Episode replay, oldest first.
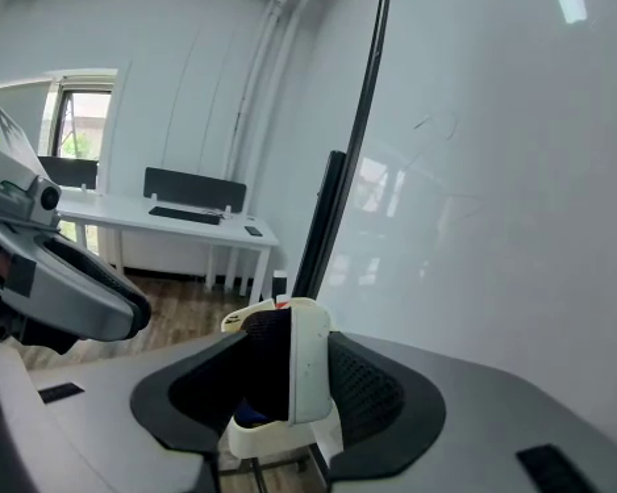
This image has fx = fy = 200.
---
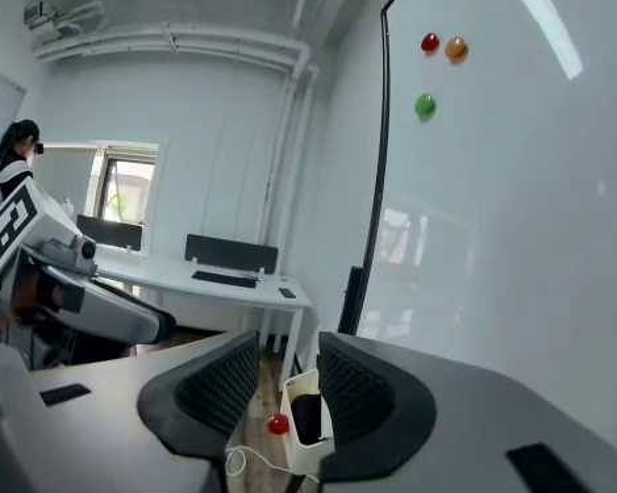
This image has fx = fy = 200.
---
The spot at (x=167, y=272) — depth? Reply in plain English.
It's roughly 1.20 meters from the lens.

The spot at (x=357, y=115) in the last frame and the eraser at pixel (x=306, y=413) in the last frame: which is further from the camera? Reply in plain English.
The spot at (x=357, y=115) in the last frame.

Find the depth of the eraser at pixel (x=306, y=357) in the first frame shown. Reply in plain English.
Its depth is about 0.09 meters.

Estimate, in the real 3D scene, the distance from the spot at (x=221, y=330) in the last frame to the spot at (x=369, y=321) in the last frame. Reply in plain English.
Estimated: 1.92 meters.

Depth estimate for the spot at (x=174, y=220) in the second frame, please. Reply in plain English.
1.56 meters from the camera.

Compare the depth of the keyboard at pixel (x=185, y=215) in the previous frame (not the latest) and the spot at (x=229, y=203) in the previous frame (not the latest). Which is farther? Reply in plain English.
My answer is the spot at (x=229, y=203) in the previous frame (not the latest).

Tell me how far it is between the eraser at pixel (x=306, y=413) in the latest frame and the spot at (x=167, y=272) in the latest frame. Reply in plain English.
Just about 1.40 meters.

